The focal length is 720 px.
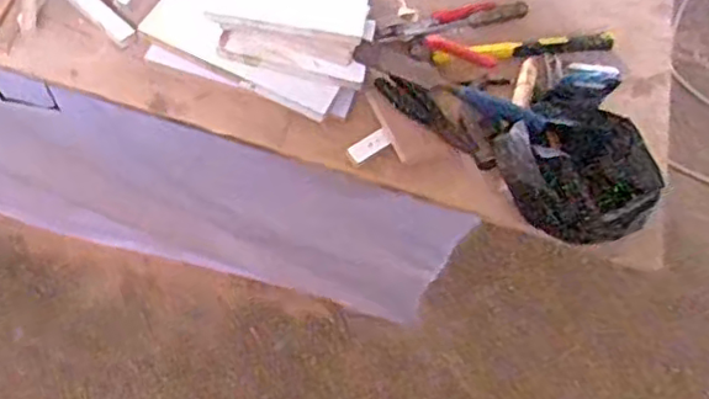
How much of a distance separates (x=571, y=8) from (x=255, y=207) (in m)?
0.670

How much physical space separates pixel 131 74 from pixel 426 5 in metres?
0.467

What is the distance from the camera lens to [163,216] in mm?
1481

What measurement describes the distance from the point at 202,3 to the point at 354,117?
0.255 m

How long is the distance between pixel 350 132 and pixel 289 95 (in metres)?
0.094

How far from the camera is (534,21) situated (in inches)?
47.65

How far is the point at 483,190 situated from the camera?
92.9 cm

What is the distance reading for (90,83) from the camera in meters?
0.950

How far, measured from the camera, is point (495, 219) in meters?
0.931

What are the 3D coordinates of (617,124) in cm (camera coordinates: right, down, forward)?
(30.7, -9.4, 92.3)

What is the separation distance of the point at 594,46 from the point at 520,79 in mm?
127

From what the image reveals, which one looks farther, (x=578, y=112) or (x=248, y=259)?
(x=248, y=259)

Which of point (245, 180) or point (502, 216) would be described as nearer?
point (502, 216)

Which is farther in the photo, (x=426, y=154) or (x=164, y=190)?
(x=164, y=190)

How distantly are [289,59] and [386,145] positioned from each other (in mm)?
169

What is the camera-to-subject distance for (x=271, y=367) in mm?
1578

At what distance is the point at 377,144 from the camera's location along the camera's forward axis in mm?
936

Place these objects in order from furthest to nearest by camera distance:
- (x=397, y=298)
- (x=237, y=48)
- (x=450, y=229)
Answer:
(x=397, y=298), (x=450, y=229), (x=237, y=48)

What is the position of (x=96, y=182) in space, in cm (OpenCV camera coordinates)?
(-53.6, -3.4, 142.6)

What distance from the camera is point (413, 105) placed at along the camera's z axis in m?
0.945

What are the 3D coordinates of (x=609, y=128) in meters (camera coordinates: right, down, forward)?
(0.300, -0.090, 0.927)

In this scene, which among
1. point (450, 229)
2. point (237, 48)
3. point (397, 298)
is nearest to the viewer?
point (237, 48)

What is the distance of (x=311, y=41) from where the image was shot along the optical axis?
926 mm
